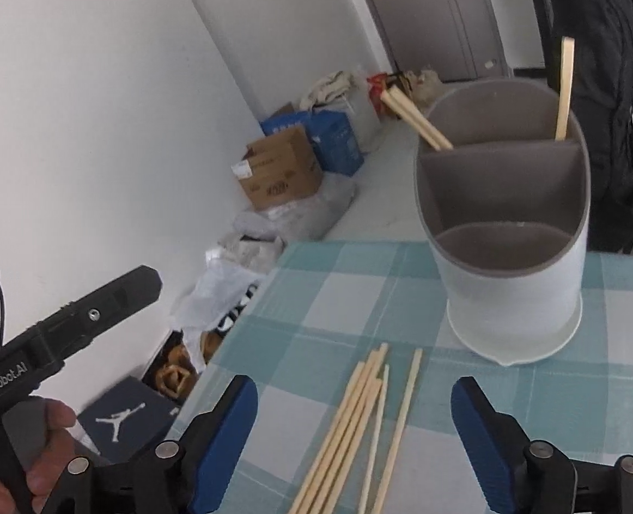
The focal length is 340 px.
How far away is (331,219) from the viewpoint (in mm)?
1207

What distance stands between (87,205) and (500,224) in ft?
3.48

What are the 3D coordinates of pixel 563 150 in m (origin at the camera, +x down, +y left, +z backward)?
(-0.066, -0.137, -0.146)

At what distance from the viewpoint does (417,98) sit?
1.76 metres

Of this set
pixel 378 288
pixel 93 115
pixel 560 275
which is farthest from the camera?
pixel 93 115

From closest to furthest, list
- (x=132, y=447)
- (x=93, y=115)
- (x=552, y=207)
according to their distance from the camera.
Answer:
1. (x=552, y=207)
2. (x=132, y=447)
3. (x=93, y=115)

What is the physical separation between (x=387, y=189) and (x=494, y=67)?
60.53 inches

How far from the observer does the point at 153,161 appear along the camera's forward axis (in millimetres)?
1009

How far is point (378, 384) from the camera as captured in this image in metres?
0.25

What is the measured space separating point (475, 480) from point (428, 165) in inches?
8.14

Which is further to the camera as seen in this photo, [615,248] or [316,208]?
[316,208]

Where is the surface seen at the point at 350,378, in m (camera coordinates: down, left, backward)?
(0.099, -0.027, -0.261)

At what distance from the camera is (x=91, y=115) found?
81.3cm

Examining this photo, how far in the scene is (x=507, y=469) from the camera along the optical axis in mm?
55

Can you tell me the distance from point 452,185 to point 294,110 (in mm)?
1485

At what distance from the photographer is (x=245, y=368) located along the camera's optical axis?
1.050ft

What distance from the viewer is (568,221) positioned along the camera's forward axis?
163mm

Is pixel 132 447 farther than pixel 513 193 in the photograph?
Yes

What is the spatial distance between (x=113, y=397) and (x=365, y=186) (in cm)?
119.7

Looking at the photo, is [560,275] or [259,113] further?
[259,113]

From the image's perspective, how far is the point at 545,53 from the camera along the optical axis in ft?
1.99

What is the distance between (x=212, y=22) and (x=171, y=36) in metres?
0.24

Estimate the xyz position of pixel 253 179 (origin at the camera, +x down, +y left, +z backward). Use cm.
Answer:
(-28.2, 23.4, -119.1)
